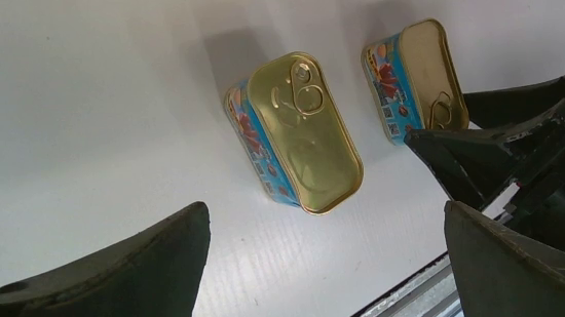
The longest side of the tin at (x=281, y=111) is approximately 3.9 in.
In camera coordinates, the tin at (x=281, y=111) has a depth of 9.6 in.
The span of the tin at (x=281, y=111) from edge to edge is 2.7 in.
